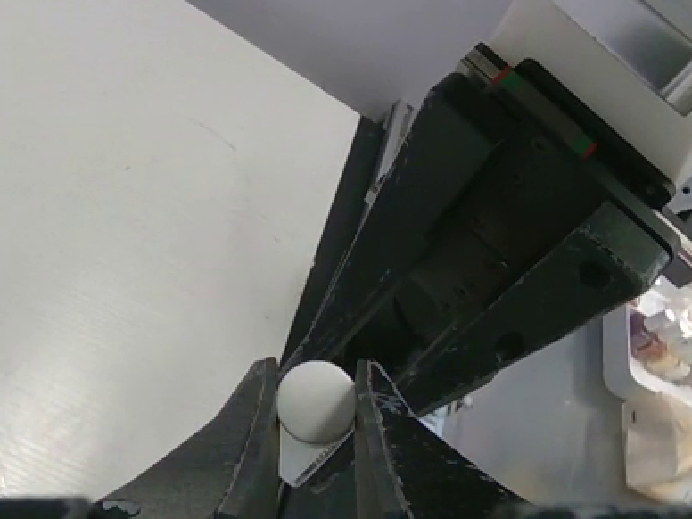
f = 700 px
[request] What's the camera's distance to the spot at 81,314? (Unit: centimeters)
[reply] Maybe 50.4 centimeters.
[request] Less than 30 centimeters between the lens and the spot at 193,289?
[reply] no
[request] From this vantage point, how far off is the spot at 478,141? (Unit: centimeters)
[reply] Roughly 17.3 centimeters.
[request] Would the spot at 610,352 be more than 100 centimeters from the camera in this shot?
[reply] no
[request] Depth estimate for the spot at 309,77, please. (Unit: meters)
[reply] 0.808 meters, roughly.
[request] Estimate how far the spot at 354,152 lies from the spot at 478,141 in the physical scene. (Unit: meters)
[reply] Close to 0.573 meters.
